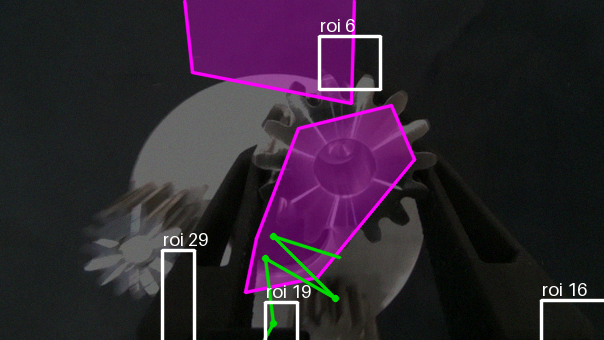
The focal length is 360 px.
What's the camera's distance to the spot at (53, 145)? 168 mm
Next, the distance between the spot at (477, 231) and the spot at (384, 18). 98 mm
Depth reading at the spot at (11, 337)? 199 mm
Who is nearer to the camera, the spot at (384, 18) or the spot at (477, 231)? The spot at (477, 231)
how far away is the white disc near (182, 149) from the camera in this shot 152 mm
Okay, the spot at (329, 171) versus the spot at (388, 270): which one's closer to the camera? The spot at (329, 171)
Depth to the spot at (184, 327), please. 65 mm
